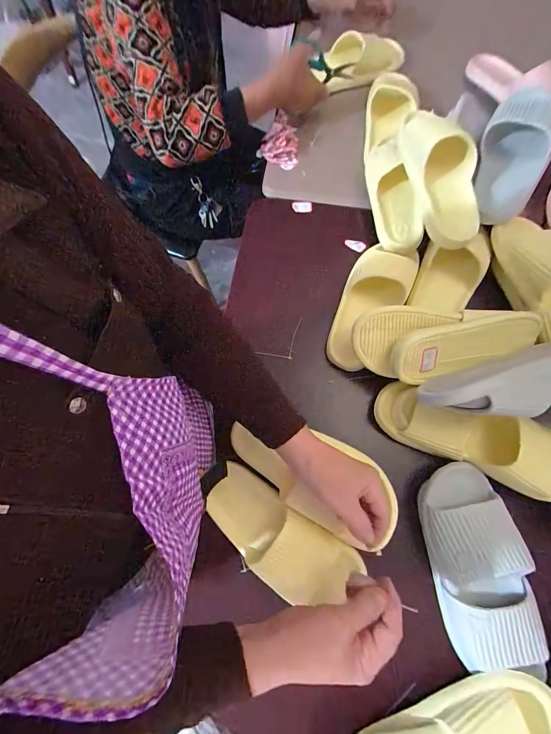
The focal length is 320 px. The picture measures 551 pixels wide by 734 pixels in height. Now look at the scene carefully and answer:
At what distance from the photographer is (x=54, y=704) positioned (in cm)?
15.0

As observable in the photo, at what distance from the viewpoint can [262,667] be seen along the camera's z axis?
0.276 meters

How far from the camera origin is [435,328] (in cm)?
44.6

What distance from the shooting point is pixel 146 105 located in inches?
21.97

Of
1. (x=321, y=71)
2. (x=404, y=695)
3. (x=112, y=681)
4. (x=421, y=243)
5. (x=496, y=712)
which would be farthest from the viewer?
(x=321, y=71)

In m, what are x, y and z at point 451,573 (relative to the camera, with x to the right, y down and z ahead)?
(0.223, 0.263, 0.403)

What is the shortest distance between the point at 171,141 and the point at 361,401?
1.896ft

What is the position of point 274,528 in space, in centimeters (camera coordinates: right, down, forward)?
(-0.2, 22.5, 44.0)

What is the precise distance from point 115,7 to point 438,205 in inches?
24.63

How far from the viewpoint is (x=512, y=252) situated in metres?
0.517

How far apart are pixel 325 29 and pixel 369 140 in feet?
1.331

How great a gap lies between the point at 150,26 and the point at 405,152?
469 millimetres

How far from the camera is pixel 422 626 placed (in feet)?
1.470

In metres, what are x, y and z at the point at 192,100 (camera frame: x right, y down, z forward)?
(-0.144, -0.458, 0.548)

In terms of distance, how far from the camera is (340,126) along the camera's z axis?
2.193 ft

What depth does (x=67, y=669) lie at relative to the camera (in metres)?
0.169

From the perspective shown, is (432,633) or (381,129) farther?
(381,129)

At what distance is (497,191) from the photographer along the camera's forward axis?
553mm

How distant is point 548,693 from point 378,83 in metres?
0.984

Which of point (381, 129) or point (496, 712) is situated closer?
point (496, 712)

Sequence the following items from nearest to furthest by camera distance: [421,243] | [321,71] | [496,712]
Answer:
[496,712] → [421,243] → [321,71]

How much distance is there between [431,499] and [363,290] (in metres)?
0.334

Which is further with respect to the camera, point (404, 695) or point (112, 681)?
point (404, 695)
